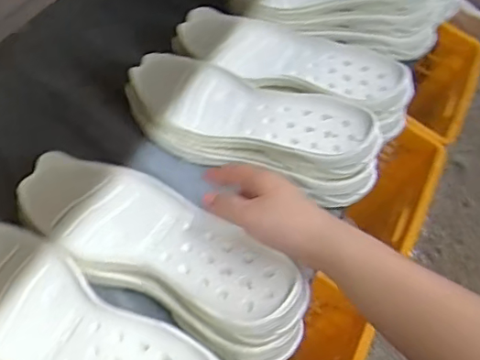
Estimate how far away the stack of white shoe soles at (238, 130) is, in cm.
65.8
